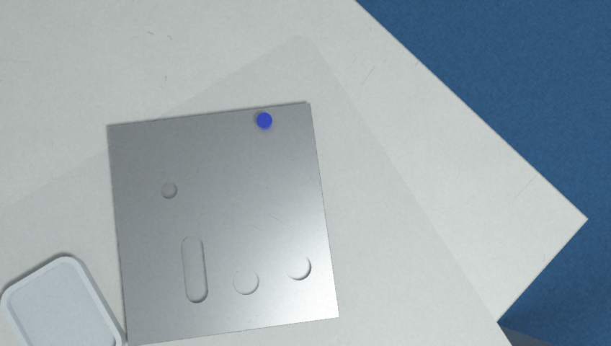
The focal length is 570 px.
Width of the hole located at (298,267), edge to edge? ~2.1 cm.
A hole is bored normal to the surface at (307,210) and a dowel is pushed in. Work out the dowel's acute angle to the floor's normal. ~0°.
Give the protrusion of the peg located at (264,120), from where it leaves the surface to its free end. ~0.9 cm.
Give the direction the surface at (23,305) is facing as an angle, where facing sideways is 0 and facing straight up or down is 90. ~90°.
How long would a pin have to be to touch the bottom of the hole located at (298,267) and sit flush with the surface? ~0.5 cm.
